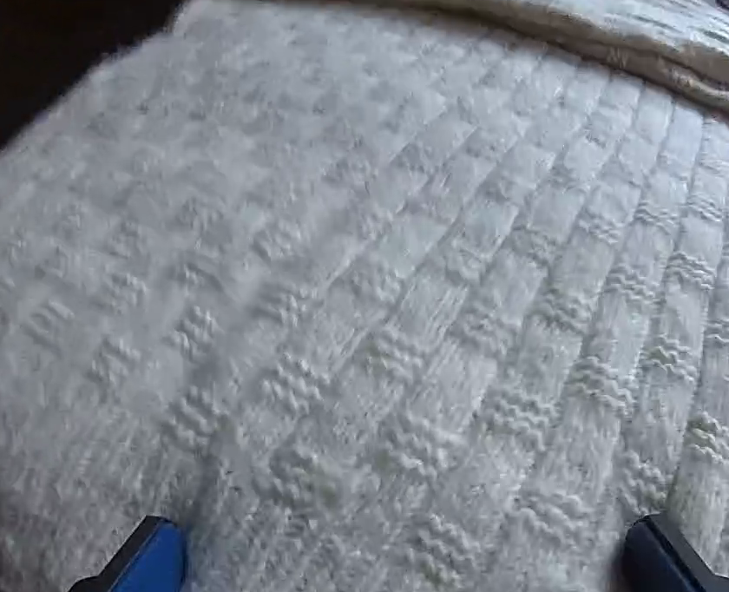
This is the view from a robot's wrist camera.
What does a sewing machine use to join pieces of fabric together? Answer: It uses a needle and thread to stitch them together.
Length of the straight line joining the spot at pixel x=694, y=297 and the spot at pixel x=642, y=313 in metres? Answer: 0.019m.
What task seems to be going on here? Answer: The gripper seems to be handling or about to grasp a knitted cloth item, perhaps to fold it.
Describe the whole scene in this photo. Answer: A piece of pale, off-white knitted fabric with a raised pattern of ribs and small wavy patches fills most of the view. A fold or separate layer of similar cloth lies along the top right, and the top left corner is very dark. Two gripper fingertips, dark with some blue showing on the left one, poke in at the bottom corners.
What distance separates the spot at pixel x=353, y=464 from the sweater at x=454, y=311 in metres? Answer: 0.044m.
Depth of the sweater at x=454, y=311 from the viewer in metres? Answer: 0.122m.
